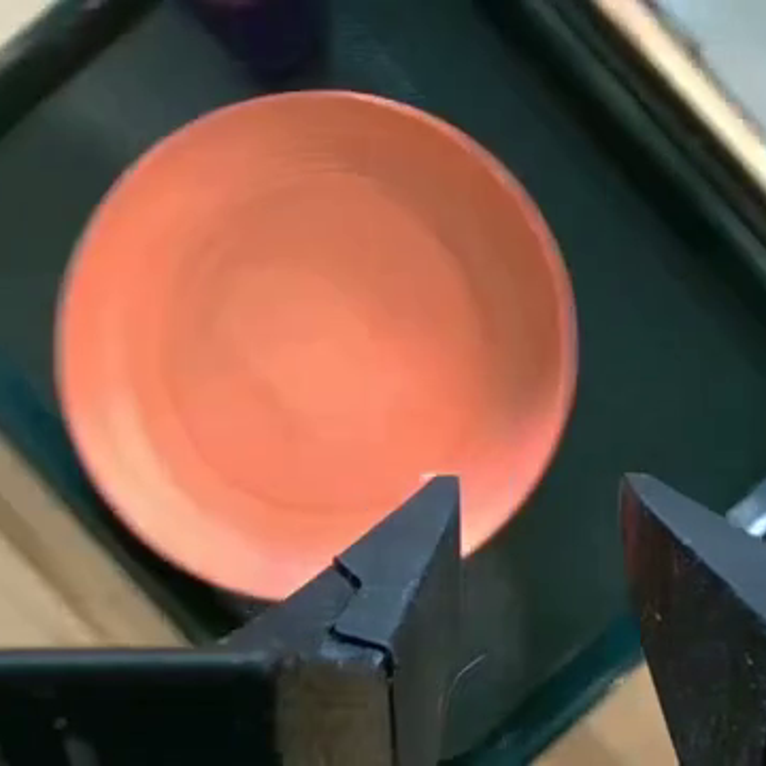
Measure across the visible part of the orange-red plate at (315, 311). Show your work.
Real size ~ 25.3 cm
Edge pixels: (63, 399), (567, 274)
Size in the image = sqrt((567 - 63)**2 + (399 - 274)**2) = 519 px
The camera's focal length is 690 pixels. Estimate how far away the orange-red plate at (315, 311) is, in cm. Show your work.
Distance = focal length * real size / size in the image = 690 * 25.3 / 519 = 33.6 cm
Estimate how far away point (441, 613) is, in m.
0.081
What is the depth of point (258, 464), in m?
0.366
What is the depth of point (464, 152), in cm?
33.5
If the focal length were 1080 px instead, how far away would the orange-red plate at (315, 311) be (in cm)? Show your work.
Distance = focal length * real size / size in the image = 1080 * 25.3 / 519 = 52.6 cm
